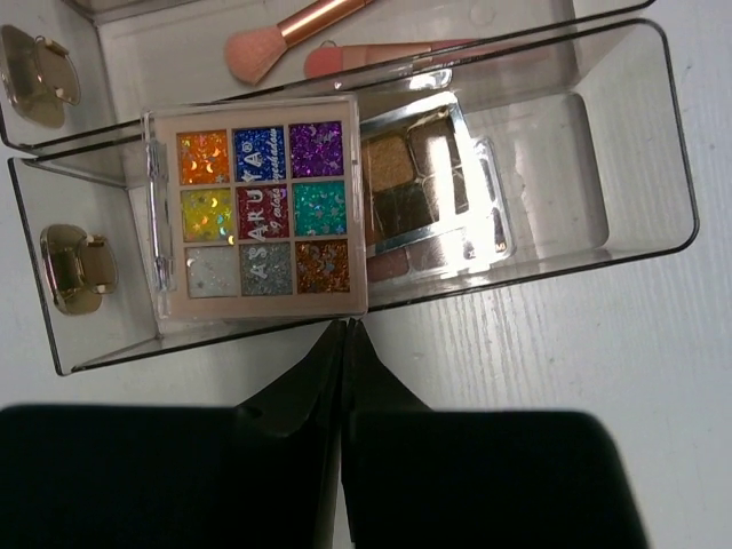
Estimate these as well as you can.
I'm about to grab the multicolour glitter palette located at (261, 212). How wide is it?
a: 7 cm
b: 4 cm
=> a
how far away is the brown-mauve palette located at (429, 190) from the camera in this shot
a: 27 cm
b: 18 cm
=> b
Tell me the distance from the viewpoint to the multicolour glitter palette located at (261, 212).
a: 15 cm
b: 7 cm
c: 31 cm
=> a
